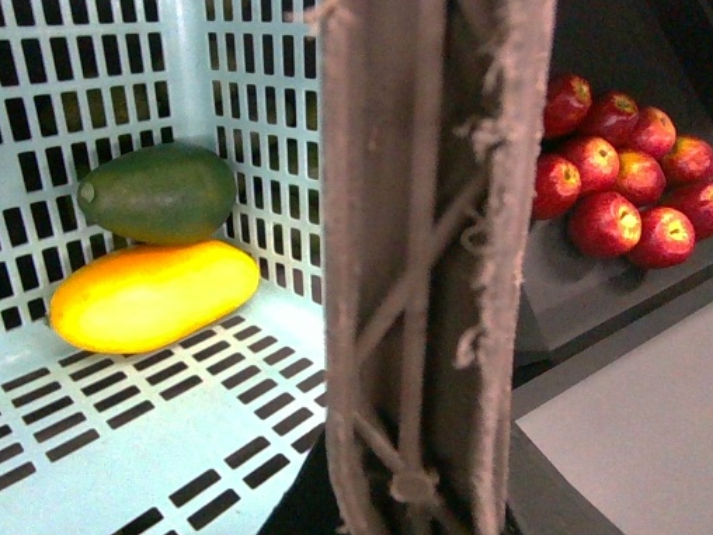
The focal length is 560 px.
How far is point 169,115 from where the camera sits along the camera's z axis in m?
0.337

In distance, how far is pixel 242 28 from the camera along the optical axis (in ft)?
0.957

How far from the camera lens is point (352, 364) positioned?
0.052 m

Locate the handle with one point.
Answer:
[431, 187]

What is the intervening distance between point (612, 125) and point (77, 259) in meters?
0.602

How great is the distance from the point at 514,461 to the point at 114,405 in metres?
0.251

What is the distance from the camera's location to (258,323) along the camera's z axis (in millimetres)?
334

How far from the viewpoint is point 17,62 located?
270 mm

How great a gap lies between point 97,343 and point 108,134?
11.8 cm

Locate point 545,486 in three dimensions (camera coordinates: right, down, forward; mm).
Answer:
(22, 26, 66)

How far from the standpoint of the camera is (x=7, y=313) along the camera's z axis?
311 millimetres

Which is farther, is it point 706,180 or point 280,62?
point 706,180

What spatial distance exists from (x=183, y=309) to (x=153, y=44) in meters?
0.155

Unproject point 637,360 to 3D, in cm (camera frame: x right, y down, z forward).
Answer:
(31.7, 10.4, 63.8)

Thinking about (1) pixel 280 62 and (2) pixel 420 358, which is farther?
(1) pixel 280 62

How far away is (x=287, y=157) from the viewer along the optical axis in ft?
0.992

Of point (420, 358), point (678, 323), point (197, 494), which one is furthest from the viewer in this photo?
point (678, 323)

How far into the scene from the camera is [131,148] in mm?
326
